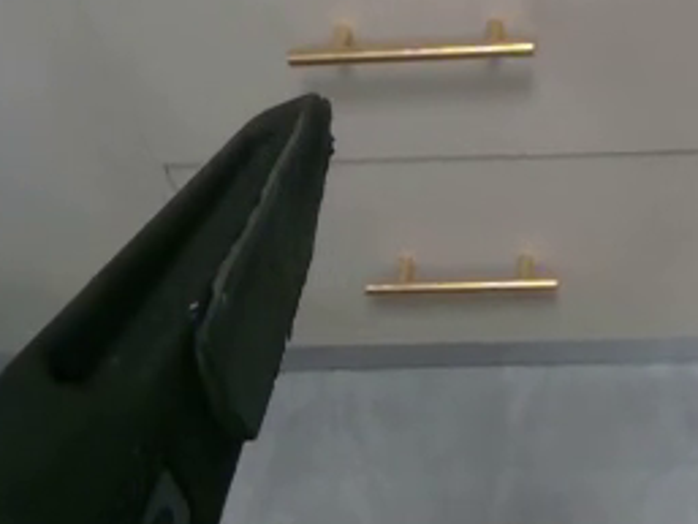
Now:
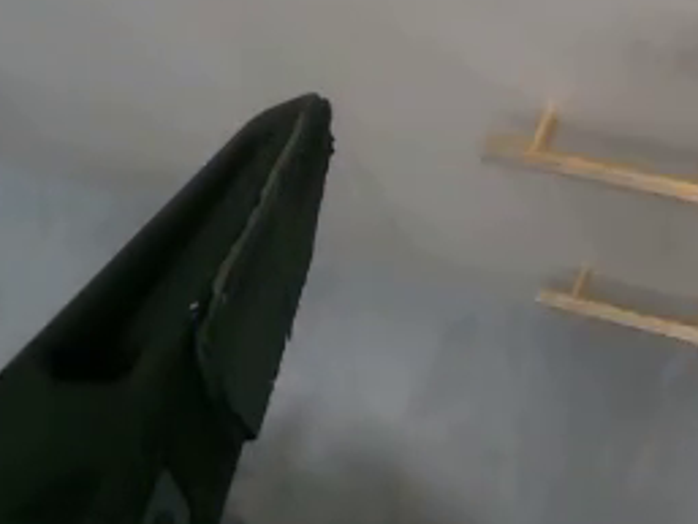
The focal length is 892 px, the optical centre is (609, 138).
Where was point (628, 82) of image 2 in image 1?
out of view
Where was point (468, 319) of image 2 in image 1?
[299, 399]
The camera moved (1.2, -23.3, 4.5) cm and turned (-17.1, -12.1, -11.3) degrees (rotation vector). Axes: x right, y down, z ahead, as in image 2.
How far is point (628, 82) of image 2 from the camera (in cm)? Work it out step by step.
In image 1: out of view, so can't triangulate
Depth ≈ 43.6 cm
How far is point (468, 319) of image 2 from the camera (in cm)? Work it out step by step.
In image 1: (299, 399)
Lens distortion: small
With the camera's turn undone = (299, 399) rotated by (17.1, 12.1, 11.3) degrees = (489, 78)
Parallax in y = 78 − 319 = -241 px
Pixels from centre = 78 − 138 = -60 px
Depth = (focal length × move down − pixels from centre × move ahead) / parallax = (892 × (-23.3) − (-60) × 4.5) / (-241) = (-20783.6 − (-270)) / (-241) = -20513.6 / (-241) = 85.1 cm
